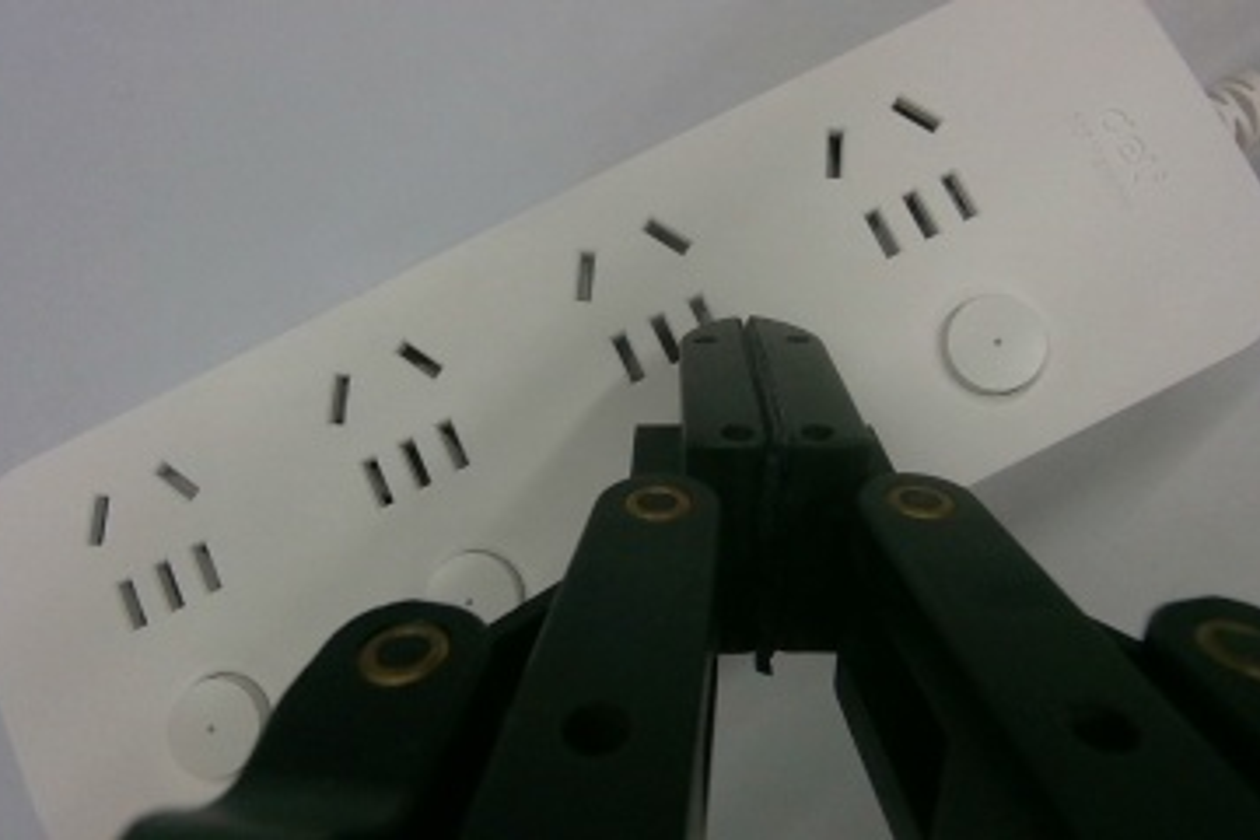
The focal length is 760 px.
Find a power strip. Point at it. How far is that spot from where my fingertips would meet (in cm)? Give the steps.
Where the fingertips would meet: pixel (723, 387), depth: about 10.8 cm
Power strip: pixel (981, 201), depth: about 11.5 cm
Forward = object depth - fingertip depth = 11.5 - 10.8 = 0.7 cm
Right of the fingertips: about 3.9 cm
Down from the fingertips: about -2.9 cm
Total distance = sqrt(forward^2 + right^2 + down^2) = sqrt(0.7^2 + 3.9^2 + (-2.9)^2) = 4.9 cm
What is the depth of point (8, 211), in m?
0.162
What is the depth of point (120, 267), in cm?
15.8
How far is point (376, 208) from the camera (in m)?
0.155
